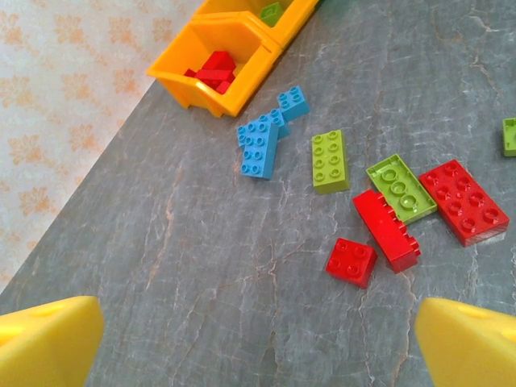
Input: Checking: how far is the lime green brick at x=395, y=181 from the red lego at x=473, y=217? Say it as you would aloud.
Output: seven centimetres
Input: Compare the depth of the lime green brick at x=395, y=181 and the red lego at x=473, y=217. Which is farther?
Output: the lime green brick
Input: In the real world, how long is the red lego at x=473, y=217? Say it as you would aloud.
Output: seven centimetres
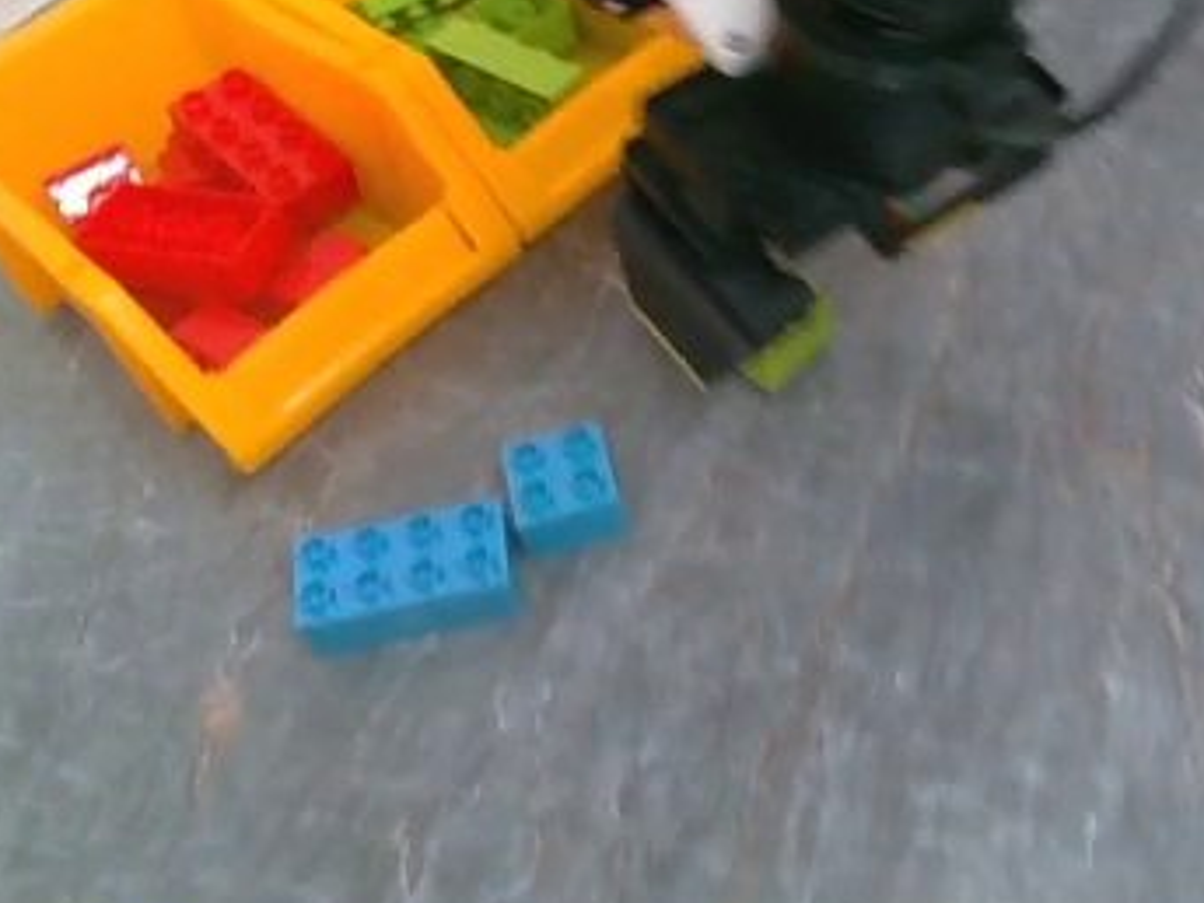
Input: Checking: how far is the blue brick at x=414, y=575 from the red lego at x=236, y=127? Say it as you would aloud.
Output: nineteen centimetres
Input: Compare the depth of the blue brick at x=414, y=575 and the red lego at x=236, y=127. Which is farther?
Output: the red lego
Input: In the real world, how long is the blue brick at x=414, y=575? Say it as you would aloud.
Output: six centimetres
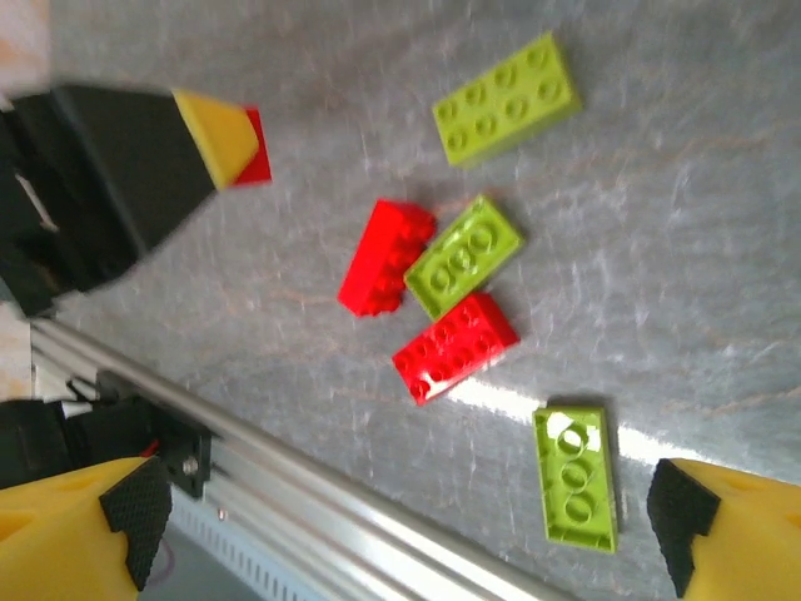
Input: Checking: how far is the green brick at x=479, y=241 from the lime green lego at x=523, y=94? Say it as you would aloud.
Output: seven centimetres
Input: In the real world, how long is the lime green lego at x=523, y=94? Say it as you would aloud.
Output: six centimetres
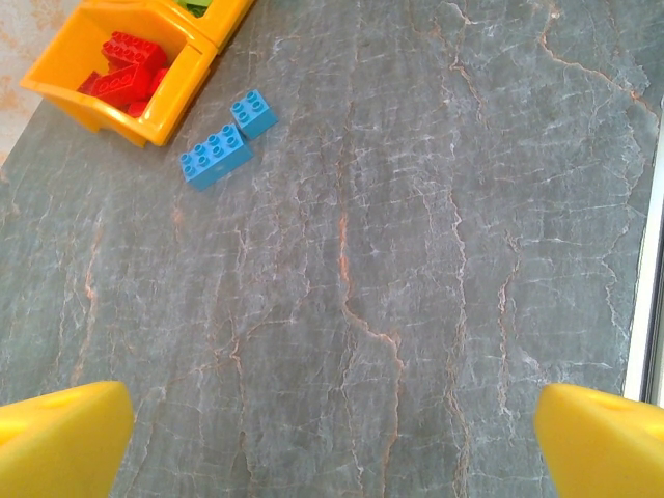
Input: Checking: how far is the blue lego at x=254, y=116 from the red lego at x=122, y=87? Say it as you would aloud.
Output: fifteen centimetres
